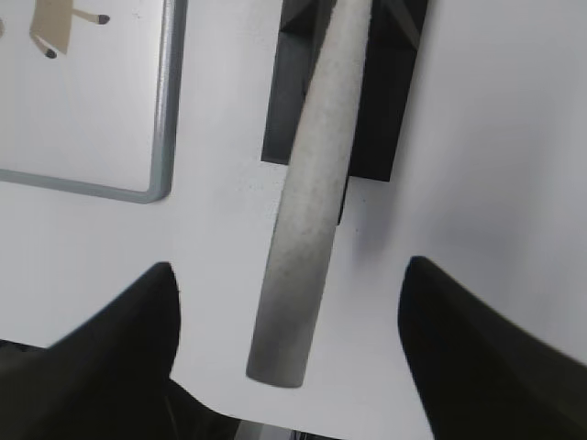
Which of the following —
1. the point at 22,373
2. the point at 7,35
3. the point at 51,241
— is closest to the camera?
the point at 22,373

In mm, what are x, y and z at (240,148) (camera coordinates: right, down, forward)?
(-33, -33, 272)

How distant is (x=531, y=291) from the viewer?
0.276 m

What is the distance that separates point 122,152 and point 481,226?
0.721 ft

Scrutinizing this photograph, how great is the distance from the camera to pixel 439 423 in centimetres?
9.8

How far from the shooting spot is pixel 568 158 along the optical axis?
254 millimetres

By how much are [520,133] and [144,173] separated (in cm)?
22.0

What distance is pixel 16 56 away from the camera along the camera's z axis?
0.266 metres

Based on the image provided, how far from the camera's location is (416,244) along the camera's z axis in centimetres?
27.6

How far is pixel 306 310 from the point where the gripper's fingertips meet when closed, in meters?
0.012

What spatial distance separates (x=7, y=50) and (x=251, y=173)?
0.159 m

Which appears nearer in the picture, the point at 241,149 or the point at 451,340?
the point at 451,340

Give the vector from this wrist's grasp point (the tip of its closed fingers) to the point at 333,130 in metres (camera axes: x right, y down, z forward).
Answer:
(0.012, -0.045, 0.002)

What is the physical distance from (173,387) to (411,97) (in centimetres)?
24.8

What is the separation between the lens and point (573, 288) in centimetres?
27.2

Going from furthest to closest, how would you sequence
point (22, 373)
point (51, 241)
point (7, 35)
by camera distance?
point (51, 241), point (7, 35), point (22, 373)

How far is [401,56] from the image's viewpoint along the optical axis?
246 millimetres

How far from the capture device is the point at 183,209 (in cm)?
28.5

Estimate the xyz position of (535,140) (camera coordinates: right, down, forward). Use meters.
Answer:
(0.134, -0.035, 0.254)

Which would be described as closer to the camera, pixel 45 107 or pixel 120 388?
pixel 120 388

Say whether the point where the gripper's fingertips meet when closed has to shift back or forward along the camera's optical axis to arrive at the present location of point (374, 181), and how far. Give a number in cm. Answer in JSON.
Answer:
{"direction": "forward", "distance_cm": 14.8}

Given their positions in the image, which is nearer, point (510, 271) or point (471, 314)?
point (471, 314)

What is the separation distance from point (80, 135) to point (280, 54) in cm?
13.0

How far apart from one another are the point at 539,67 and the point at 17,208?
32.6cm

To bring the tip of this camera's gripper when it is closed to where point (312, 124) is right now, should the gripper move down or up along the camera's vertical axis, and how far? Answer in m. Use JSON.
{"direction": "up", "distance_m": 0.047}

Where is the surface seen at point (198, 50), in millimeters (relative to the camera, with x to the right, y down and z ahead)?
(-56, -88, 260)

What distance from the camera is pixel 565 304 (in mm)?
276
